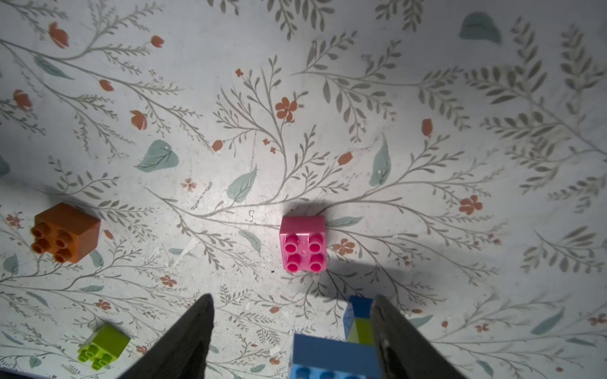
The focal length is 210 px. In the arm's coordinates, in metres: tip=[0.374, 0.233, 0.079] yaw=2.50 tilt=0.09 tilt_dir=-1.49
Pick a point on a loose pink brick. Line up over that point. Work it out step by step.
Loose pink brick: pixel (303, 244)
Where the gripper would land: (301, 235)
Error right in the image ~ 0.003 m
Error up in the image ~ -0.007 m
Image right, in the arm's axes = (cos(yaw), sin(yaw)) = (cos(2.50), sin(2.50)) = (-0.801, 0.598)
Image up, in the arm's axes = (-sin(yaw), cos(yaw)) = (-0.598, -0.801)
Move = error right * image right + error up * image up = 0.003 * (-0.801, 0.598) + (-0.007) * (-0.598, -0.801) = (0.002, 0.007) m
Target = tip + move = (0.374, 0.233) + (0.002, 0.007) = (0.376, 0.240) m
Length of the move = sqrt(0.002**2 + 0.007**2) = 0.007 m
Already lined up (within 0.02 m)? 0.007 < 0.02, so yes
